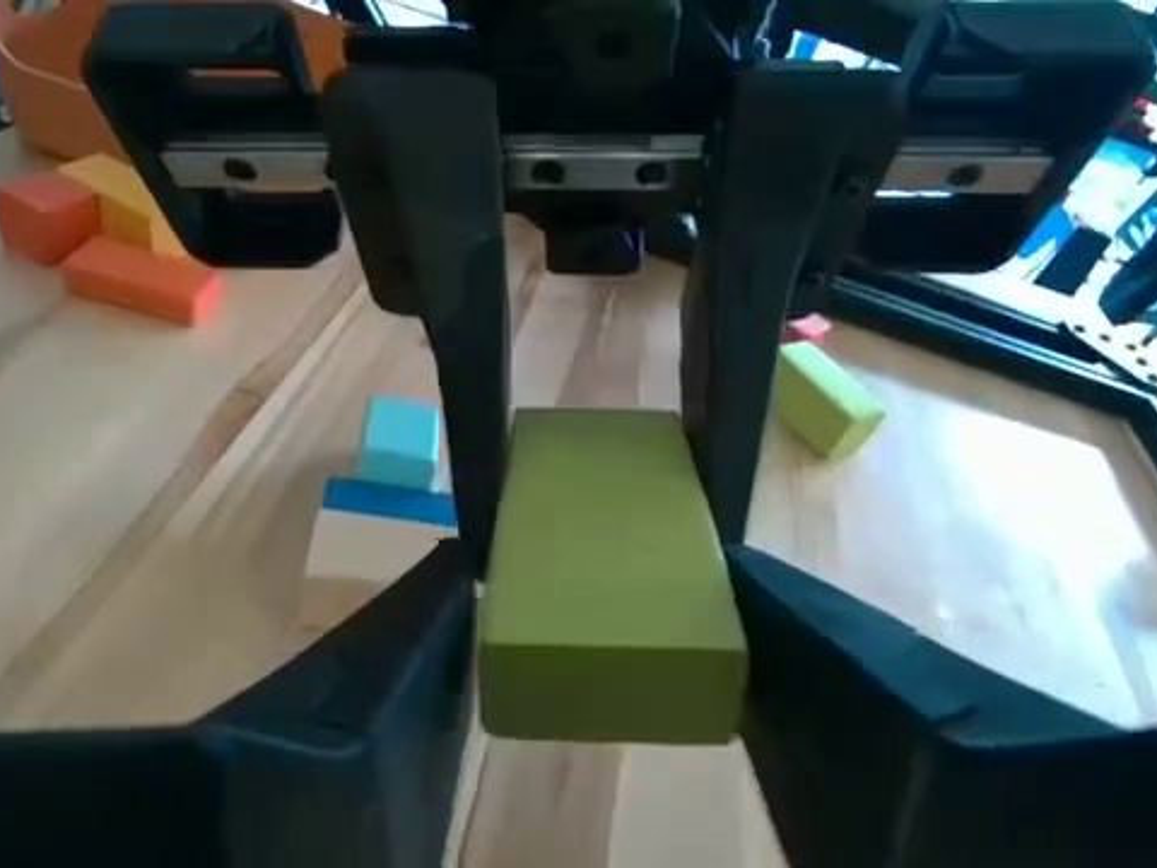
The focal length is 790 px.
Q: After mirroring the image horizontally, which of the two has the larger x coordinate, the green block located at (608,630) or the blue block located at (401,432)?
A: the blue block
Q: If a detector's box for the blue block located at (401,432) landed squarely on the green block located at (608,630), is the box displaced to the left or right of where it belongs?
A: right
